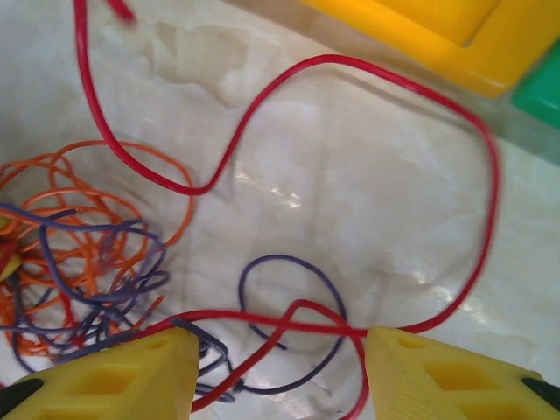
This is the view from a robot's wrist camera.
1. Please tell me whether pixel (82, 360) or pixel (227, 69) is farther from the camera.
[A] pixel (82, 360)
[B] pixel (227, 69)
[B] pixel (227, 69)
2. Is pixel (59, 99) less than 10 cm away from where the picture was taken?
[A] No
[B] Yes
[A] No
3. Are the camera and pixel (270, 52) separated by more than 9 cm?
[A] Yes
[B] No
[A] Yes
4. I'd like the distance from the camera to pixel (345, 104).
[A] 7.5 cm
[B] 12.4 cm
[B] 12.4 cm
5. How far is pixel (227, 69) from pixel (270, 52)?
1.8 cm
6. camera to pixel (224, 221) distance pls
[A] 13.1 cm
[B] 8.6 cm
[A] 13.1 cm
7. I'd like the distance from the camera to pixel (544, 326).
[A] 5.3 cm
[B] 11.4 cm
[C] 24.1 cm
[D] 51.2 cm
[B] 11.4 cm
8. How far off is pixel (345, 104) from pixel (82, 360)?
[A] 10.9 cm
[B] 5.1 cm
[A] 10.9 cm
